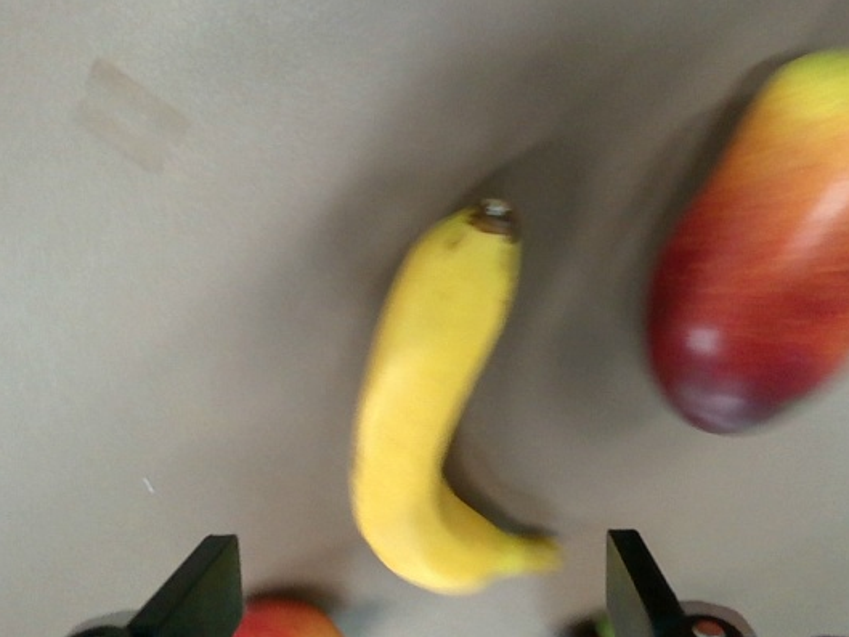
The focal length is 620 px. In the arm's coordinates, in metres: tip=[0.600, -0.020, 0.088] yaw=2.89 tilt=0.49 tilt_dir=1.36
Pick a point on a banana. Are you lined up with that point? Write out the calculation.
Banana: at (427, 411)
Spot straight below the gripper: (430, 392)
Error right in the image: about -0.002 m
Error up in the image: about -0.010 m
Image right, in the arm's axes = (cos(yaw), sin(yaw)) = (cos(2.89), sin(2.89)) = (-0.969, 0.249)
Image up, in the arm's axes = (-sin(yaw), cos(yaw)) = (-0.249, -0.969)
Move = error right * image right + error up * image up = -0.002 * (-0.969, 0.249) + (-0.010) * (-0.249, -0.969) = (0.004, 0.009) m
New position = tip + move = (0.600, -0.020) + (0.004, 0.009) = (0.604, -0.011) m
Length of the move = sqrt(0.004^2 + 0.009^2) = 0.010 m
Lined up (within 0.02 m)? 0.010 < 0.02, so yes
